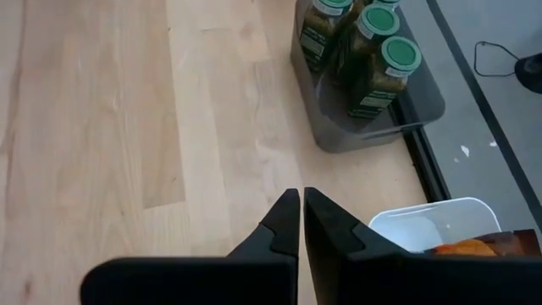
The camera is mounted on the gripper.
What's the actual width across the green-lidded jar at column 395, row 62? Tell me briefly.
Best guess: 47 millimetres.
distance from camera to the white bin at column 420, row 227? Tell me briefly.
335 millimetres, roughly.
Compute the real length of the green-lidded jar at column 395, row 62. Tell me briefly.
111 millimetres.
Camera distance of the orange-brown taco-mix packet at column 517, row 242? Tell me briefly.
About 229 millimetres.
